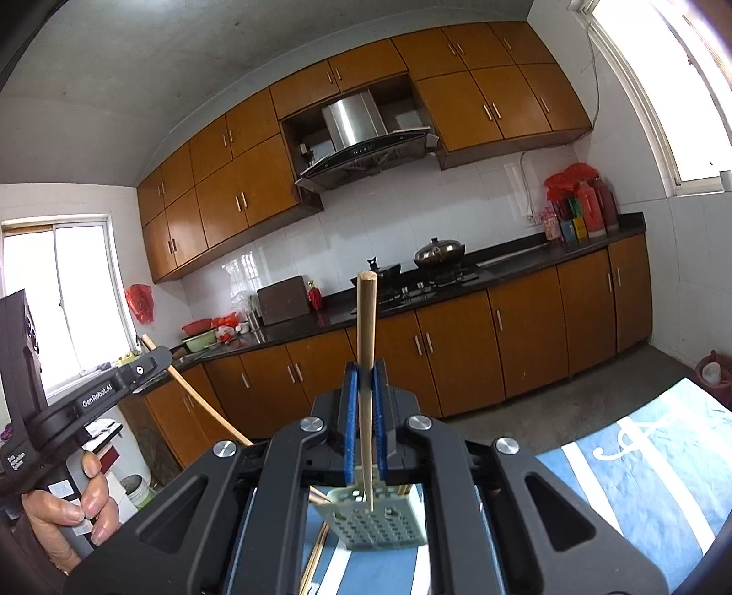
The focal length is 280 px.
[request] From the camera, how far is the point at x=199, y=217?
[reply] It's roughly 1.77 meters from the lens.
[request] Find the real distance, not the image one, between the point at x=526, y=218 and the point at x=266, y=232.
[reply] Just about 1.87 meters.
[request] Estimate the distance between the camera and the point at x=526, y=218.
[reply] Its depth is about 1.68 meters.
[request] How far from the camera would you say the point at x=279, y=87 is?
[reply] It's 1.48 meters away.
[request] Estimate the camera's range to the point at x=456, y=291.
[reply] That's 1.32 meters.
[request] Distance, the point at x=344, y=349 to the point at x=199, y=217?
[reply] Estimated: 1.44 meters.
[request] Work out how much farther the point at x=266, y=232 lies from the camera than the point at x=223, y=197 does.
[reply] Around 0.28 meters deeper.
[request] How much distance separates the camera from the point at x=344, y=349?
[reply] That's 1.49 meters.
